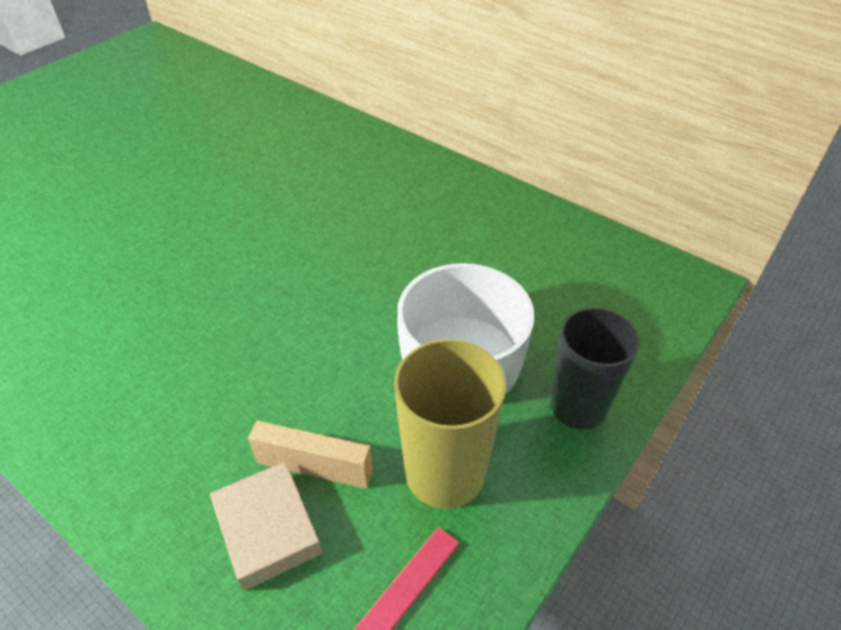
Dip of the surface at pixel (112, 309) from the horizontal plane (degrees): 0
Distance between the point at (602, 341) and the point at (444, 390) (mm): 208
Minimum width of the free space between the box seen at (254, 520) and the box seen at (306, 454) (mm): 5
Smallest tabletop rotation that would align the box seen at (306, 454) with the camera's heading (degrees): 76
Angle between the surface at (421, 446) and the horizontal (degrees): 87
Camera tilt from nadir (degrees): 42
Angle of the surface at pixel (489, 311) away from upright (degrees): 6
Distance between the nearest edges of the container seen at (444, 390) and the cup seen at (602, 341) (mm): 99
